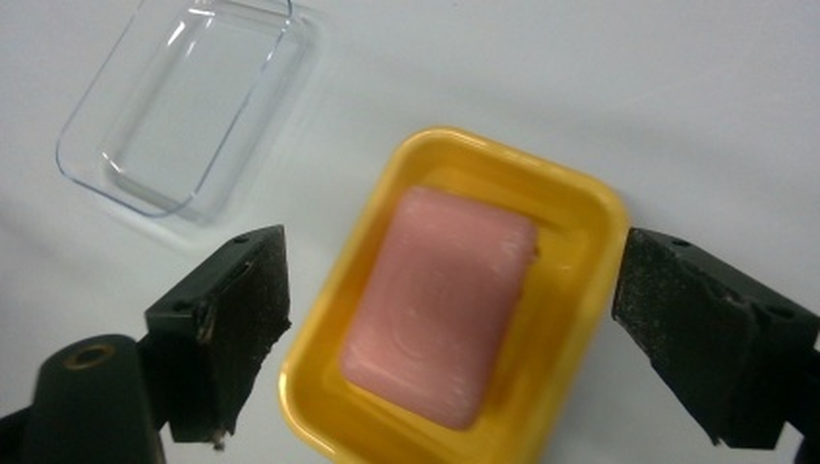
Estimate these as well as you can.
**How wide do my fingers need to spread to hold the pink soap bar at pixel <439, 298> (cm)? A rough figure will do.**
About 5 cm.

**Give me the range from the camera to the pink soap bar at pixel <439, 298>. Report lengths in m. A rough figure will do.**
About 0.14 m.

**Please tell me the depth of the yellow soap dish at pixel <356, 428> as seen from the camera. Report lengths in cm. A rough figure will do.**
About 16 cm.

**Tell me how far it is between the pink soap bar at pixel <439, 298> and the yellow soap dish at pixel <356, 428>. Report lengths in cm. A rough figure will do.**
About 6 cm.

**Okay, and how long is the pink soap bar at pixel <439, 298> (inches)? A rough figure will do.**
About 3 in.

